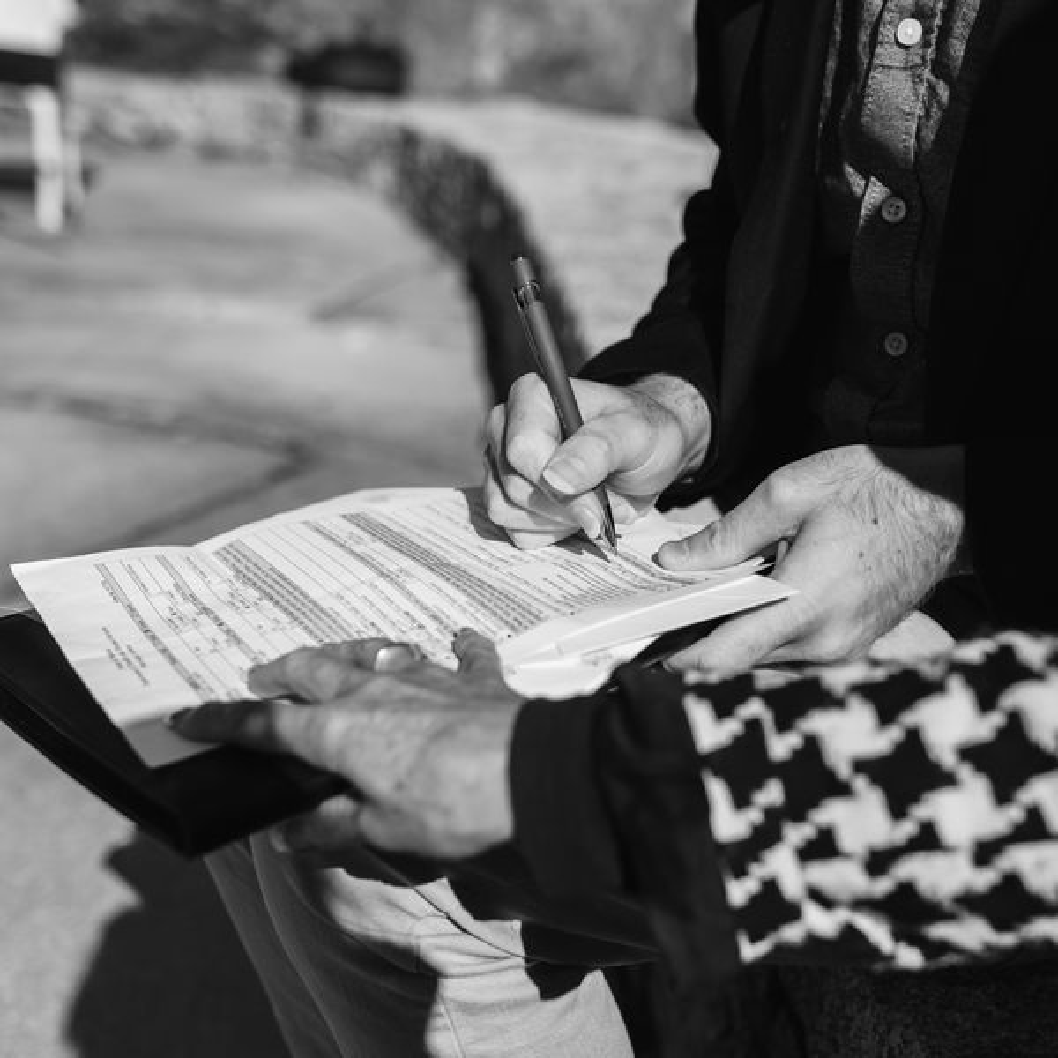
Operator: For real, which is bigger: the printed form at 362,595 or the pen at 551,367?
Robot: printed form
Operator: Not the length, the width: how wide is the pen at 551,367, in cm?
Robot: 1.2
